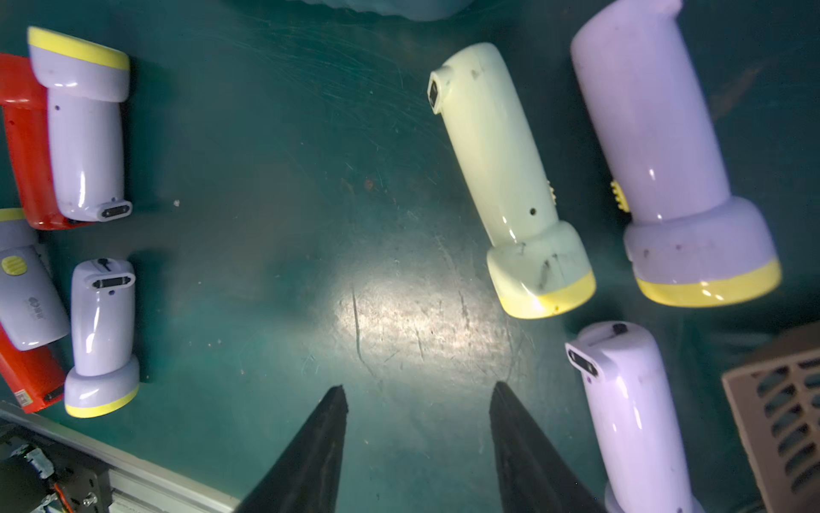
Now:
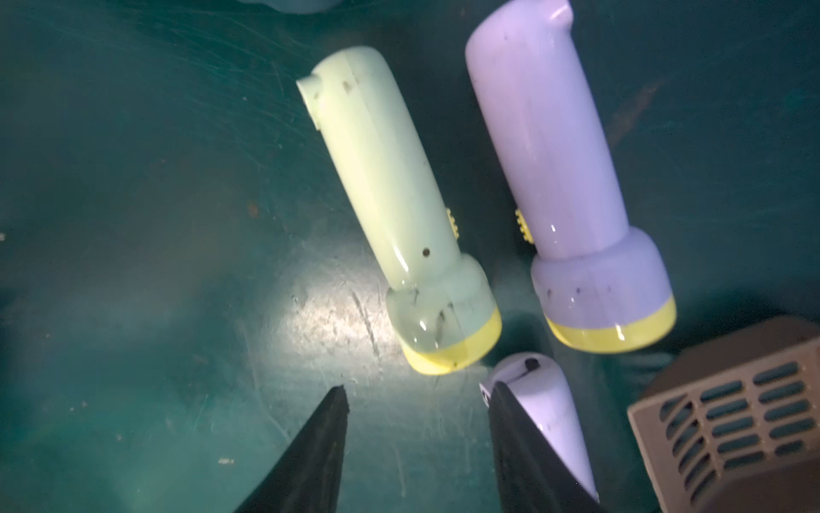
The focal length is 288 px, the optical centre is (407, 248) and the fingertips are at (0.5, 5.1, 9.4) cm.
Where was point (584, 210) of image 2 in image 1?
[685, 176]
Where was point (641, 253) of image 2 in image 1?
[743, 216]
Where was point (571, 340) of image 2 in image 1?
[666, 297]
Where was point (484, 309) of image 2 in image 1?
[583, 265]
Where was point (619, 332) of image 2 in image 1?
[720, 287]
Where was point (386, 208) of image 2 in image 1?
[495, 175]
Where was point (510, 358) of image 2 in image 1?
[595, 324]
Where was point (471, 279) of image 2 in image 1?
[571, 238]
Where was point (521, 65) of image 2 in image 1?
[628, 50]
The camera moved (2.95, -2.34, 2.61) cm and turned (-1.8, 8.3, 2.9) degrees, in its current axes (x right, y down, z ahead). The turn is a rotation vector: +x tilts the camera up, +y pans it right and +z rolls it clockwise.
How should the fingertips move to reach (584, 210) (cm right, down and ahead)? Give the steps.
Match in image 1: (685, 176)
Lens distortion: small
Corrected for the turn = (685, 176) rotated by (1.8, -8.3, -2.9) degrees = (612, 164)
Parallax in y = 164 − 210 = -46 px
Pixels from centre = 164 − 248 = -84 px
Depth = (focal length × move down − pixels from centre × move ahead) ÷ parallax = (288 × (-2.34) − (-84) × 2.61) ÷ (-46) = (-673.92 − (-219.24)) ÷ (-46) = -454.68 ÷ (-46) = 9.9 cm
Right of the camera = (x − centre x) × depth ÷ focal length = (584 − 407) × 9.9 ÷ 288 = 6.1 cm
Down from the camera = (y − centre y) × depth ÷ focal length = (210 − 248) × 9.9 ÷ 288 = -1.3 cm
From the fingertips = (right, down, depth) − fingertips = (6.1, -1.3, 9.9) − (0.5, 5.1, 9.4) = (5.6, -6.4, 0.5) cm
Between the fingers? no
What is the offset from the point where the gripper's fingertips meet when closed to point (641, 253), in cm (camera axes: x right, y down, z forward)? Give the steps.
Match in image 1: (743, 216)
Lens distortion: small
Corrected for the turn = (743, 216) rotated by (1.8, -8.3, -2.9) degrees = (658, 198)
Parallax in y = 198 − 253 = -55 px
Pixels from centre = 198 − 248 = -50 px
Depth = (focal length × move down − pixels from centre × move ahead) ÷ parallax = (288 × (-2.34) − (-50) × 2.61) ÷ (-55) = (-673.92 − (-130.5)) ÷ (-55) = -543.42 ÷ (-55) = 9.9 cm
Right of the camera = (x − centre x) × depth ÷ focal length = (641 − 407) × 9.9 ÷ 288 = 8.0 cm
Down from the camera = (y − centre y) × depth ÷ focal length = (253 − 248) × 9.9 ÷ 288 = 0.2 cm
From the fingertips = (right, down, depth) − fingertips = (8.0, 0.2, 9.9) − (0.5, 5.1, 9.4) = (7.5, -4.9, 0.5) cm
Between the fingers? no
